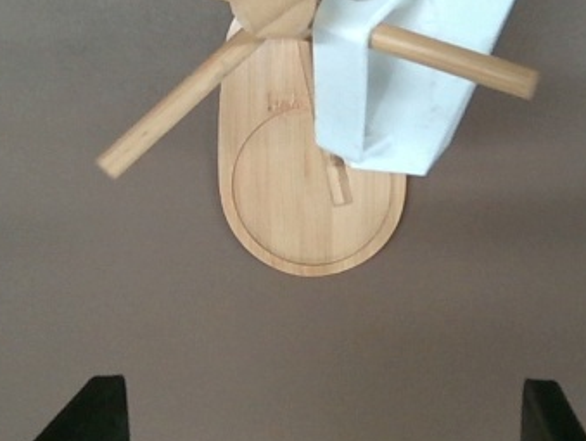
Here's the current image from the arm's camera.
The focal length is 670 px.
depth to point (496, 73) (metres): 0.208
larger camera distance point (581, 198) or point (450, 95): point (581, 198)
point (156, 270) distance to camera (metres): 0.537
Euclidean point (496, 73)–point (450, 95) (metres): 0.060
